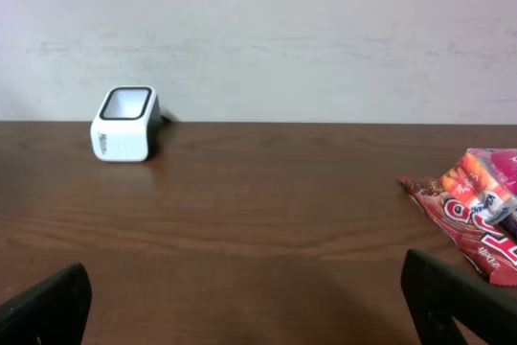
jaw tip to the red packet at pixel 503,263 distance (centimetres):
30.4
